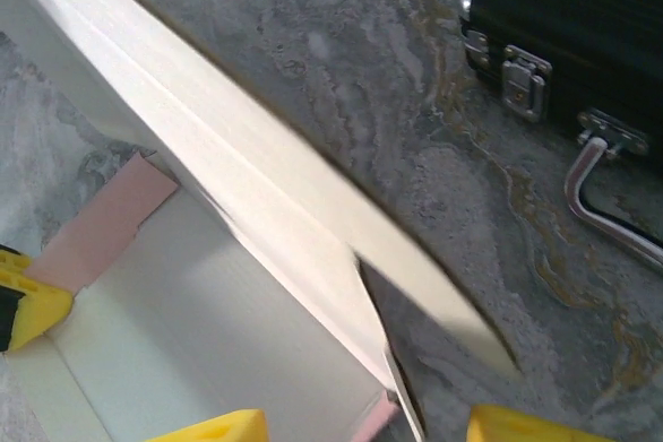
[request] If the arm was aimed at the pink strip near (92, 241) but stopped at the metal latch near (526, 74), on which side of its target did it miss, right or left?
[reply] right
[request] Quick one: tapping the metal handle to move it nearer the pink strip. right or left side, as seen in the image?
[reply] right
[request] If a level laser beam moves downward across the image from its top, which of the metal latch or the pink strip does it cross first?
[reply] the metal latch
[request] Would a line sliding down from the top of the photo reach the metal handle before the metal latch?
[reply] no
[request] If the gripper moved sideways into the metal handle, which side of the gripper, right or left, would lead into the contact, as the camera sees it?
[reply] right
